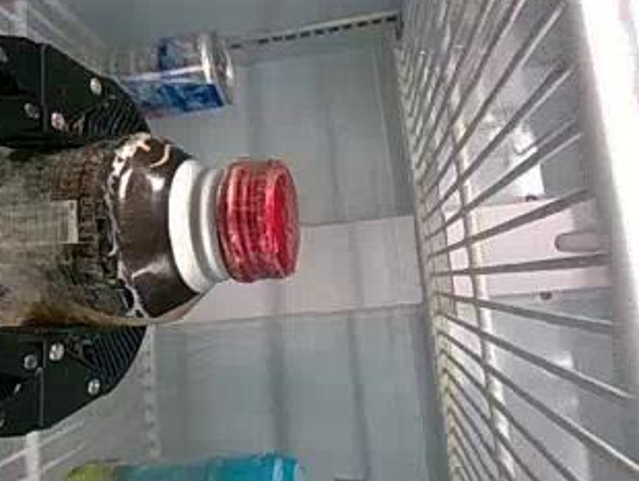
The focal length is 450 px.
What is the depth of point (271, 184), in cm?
12.8
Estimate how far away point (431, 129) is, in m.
0.339
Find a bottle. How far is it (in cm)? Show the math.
Position in the image: (89, 236)
Edges: (109, 141), (112, 325)
Size in the image = sqrt((112 - 109)^2 + (325 - 141)^2) = 184 px
True size: about 5.6 cm
Distance from the camera = focal length * true size / size in the image = 450 * 5.6 / 184 = 13.7 cm
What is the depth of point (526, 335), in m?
0.409
